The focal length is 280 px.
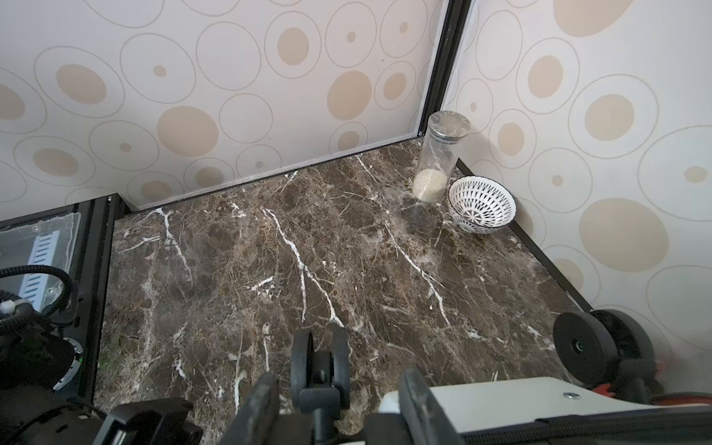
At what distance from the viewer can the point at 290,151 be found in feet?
2.15

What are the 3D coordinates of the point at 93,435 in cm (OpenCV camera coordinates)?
(-16.2, 12.2, 16.5)

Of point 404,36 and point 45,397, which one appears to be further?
point 404,36

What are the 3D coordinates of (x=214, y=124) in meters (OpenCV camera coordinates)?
(-0.276, -0.178, 0.535)

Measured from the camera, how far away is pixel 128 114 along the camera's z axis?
46.0 cm

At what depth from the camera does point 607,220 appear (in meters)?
0.45

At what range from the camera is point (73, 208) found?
52.4cm

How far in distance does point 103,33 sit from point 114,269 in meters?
0.34

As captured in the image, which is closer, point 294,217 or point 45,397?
point 45,397

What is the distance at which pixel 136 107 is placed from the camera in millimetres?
459

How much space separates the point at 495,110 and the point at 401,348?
1.488 ft

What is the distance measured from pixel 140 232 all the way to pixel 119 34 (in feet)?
0.99

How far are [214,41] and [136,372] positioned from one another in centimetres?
47.7

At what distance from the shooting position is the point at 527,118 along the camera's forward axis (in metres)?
0.52

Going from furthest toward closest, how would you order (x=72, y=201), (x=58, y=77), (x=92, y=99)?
(x=72, y=201) → (x=92, y=99) → (x=58, y=77)

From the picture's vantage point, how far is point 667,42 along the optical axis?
0.34 m

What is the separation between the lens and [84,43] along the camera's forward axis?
14.90 inches

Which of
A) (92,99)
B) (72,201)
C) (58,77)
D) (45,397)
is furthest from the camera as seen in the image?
(72,201)

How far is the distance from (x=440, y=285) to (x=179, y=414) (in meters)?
0.39

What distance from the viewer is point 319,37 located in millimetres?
511

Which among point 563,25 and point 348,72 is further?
point 348,72

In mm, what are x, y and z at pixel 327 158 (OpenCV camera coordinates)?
(-73, -149, 707)

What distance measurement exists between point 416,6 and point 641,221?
488 mm
